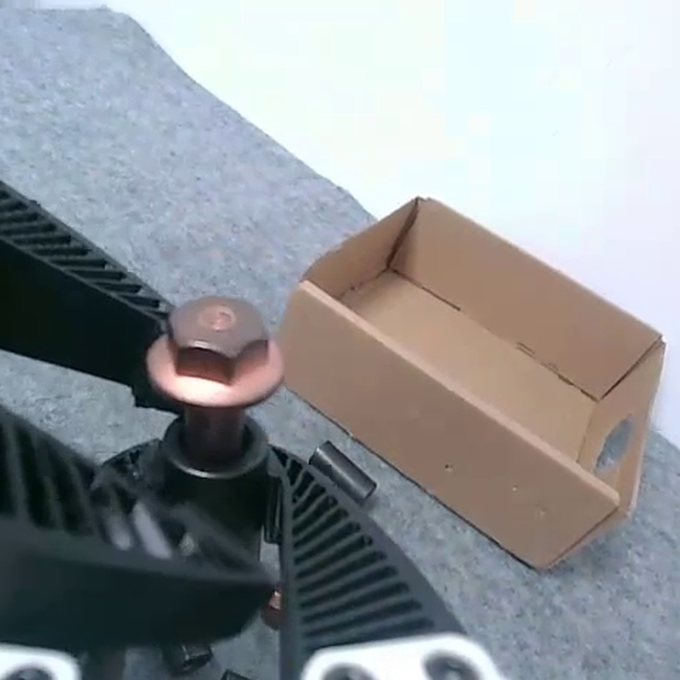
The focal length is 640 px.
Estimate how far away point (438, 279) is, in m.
0.49
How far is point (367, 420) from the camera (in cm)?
34.5
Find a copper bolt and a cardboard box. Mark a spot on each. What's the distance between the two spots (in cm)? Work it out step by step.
Copper bolt: pixel (217, 361), depth ≈ 9.3 cm
Cardboard box: pixel (475, 367), depth ≈ 44.4 cm
Difference in the image plane ≈ 15.9 cm
Depth difference = 44.4 - 9.3 = 35.1 cm
Total distance = √(difference in the image plane² + depth difference²) = √(15.9² + 35.1²) = 38.5 cm
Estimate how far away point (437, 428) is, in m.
0.32
